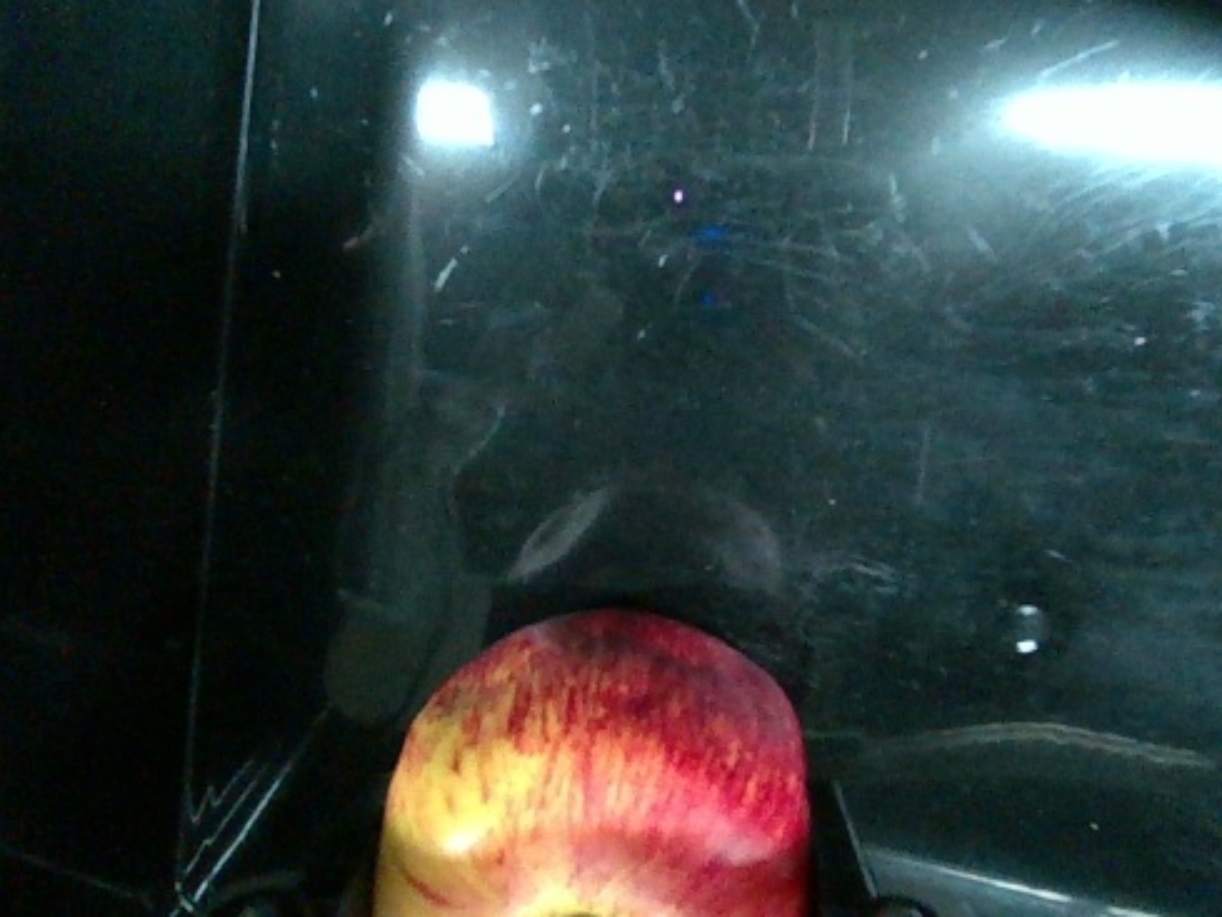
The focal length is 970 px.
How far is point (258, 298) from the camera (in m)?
0.163
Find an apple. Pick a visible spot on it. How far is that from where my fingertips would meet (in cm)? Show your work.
Where the fingertips would meet: pixel (604, 856), depth ≈ 16.4 cm
Apple: pixel (593, 865), depth ≈ 11.8 cm
Ahead = object depth - fingertip depth = 11.8 - 16.4 = -4.6 cm
Right of the fingertips ≈ 0.2 cm
Down from the fingertips ≈ -1.6 cm
Total distance = √(ahead² + right² + down²) = √((-4.6)² + 0.2² + (-1.6)²) = 4.9 cm
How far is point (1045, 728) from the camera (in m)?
0.174
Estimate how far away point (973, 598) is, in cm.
16.8
